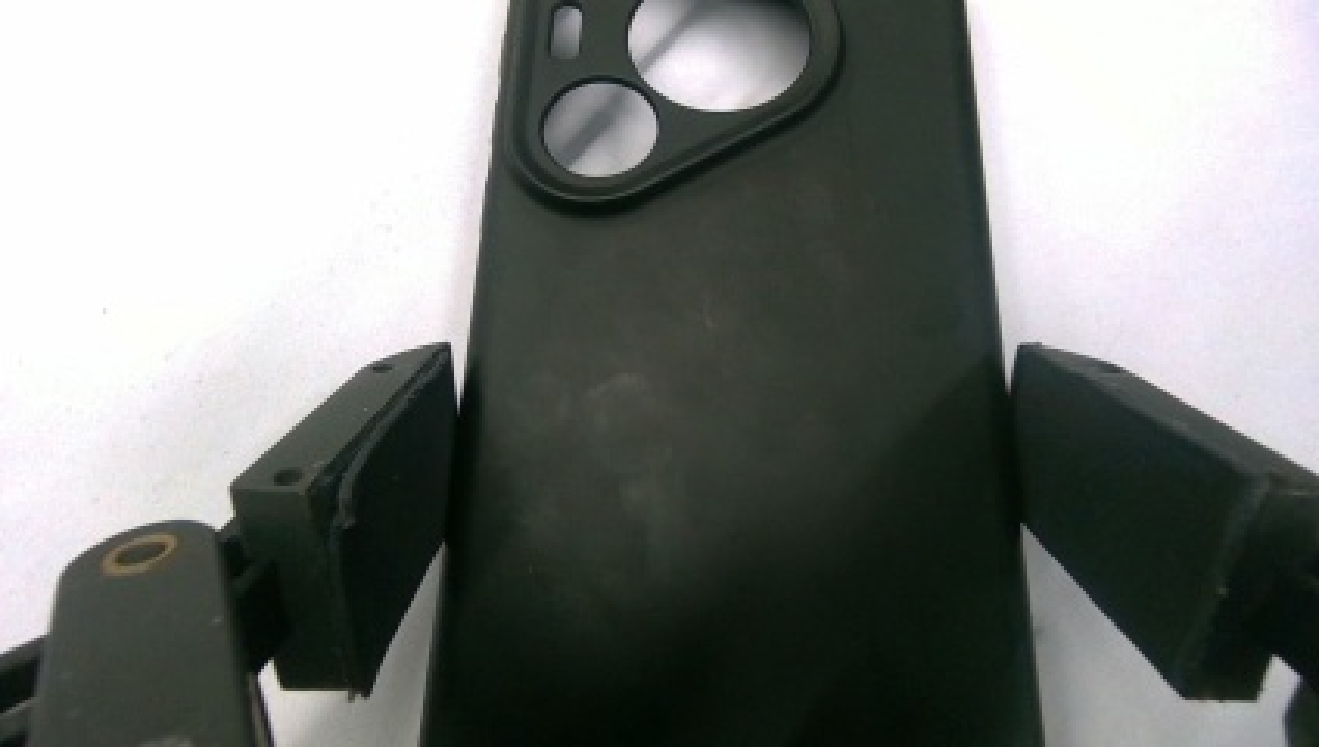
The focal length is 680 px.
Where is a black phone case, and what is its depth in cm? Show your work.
Pixel: (735, 580)
Edges: (468, 373), (1003, 373)
Size in the image = 1003 - 468 = 535 px
Physical size: about 6.9 cm
Distance from the camera = focal length * physical size / size in the image = 680 * 6.9 / 535 = 8.8 cm
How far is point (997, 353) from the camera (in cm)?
8.7
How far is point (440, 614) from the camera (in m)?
0.084
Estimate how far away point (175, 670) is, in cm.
4.7
